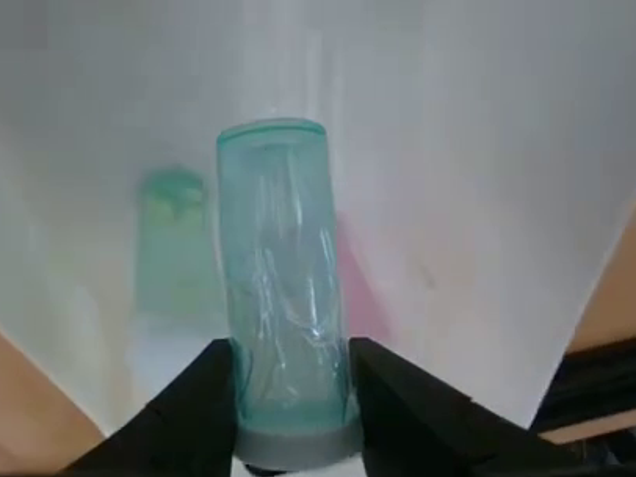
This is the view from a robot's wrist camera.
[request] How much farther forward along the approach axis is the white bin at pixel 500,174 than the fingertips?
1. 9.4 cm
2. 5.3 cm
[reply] 1
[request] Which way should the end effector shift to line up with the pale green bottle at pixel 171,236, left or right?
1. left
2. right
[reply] 1
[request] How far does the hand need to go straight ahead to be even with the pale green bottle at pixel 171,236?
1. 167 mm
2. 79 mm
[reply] 2
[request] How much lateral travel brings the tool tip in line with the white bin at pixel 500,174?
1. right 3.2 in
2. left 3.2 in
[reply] 1
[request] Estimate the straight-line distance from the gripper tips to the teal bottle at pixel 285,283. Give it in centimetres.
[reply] 2.0 cm
